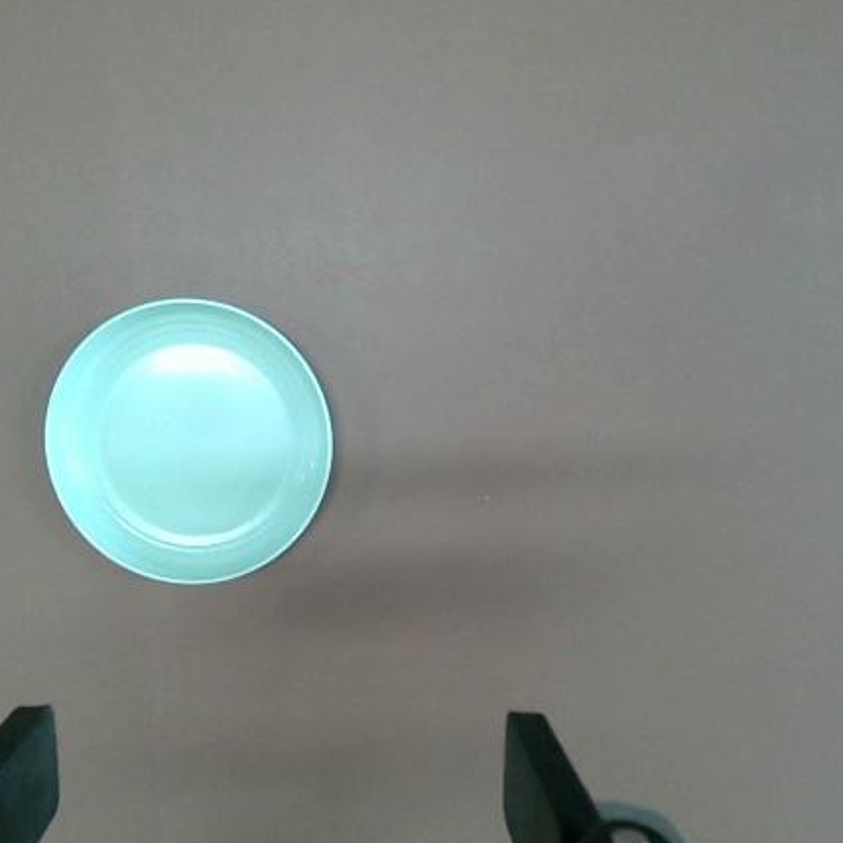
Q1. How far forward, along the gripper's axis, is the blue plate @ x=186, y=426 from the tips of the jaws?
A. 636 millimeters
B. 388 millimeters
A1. B. 388 millimeters

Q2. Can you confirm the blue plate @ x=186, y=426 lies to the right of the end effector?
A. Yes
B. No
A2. B. No

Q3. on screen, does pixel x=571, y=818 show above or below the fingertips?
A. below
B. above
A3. A. below

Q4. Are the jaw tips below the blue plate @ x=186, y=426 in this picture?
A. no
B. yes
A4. B. yes

